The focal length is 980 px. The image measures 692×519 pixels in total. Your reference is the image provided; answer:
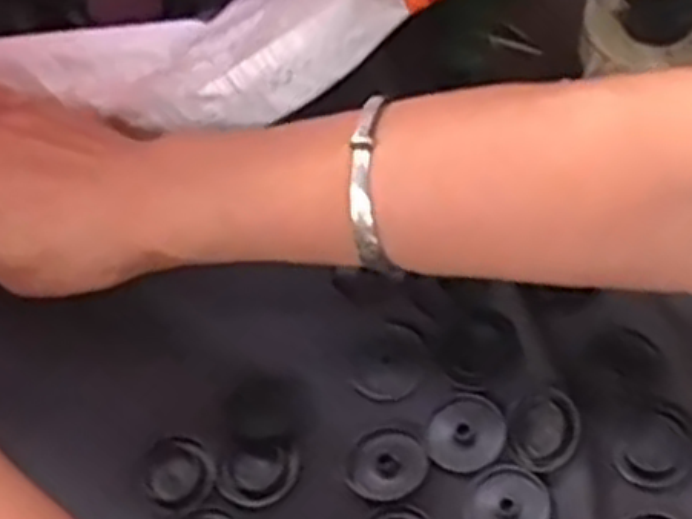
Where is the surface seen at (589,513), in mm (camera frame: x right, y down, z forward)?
(97, 100, 369)

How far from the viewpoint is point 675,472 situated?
375 millimetres

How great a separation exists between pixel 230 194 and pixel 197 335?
0.290ft

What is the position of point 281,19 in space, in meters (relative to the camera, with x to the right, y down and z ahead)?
(-0.023, -0.093, 0.413)

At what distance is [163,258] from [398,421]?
4.44 inches

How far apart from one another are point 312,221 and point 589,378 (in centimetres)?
13.3

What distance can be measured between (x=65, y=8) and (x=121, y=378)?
18.3cm

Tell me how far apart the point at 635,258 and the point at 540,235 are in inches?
1.31

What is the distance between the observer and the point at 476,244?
1.125ft

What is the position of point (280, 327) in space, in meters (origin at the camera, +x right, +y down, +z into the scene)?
(-0.027, 0.031, 0.434)

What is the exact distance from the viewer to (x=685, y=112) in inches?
11.64

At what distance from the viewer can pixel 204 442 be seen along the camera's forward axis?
1.357 ft

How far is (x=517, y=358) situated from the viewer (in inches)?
15.93

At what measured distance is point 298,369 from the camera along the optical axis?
42.3cm

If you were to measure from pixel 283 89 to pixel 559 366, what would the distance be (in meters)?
0.160

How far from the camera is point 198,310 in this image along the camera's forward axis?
0.442 meters

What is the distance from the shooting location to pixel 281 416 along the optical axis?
414mm

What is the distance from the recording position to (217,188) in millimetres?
375
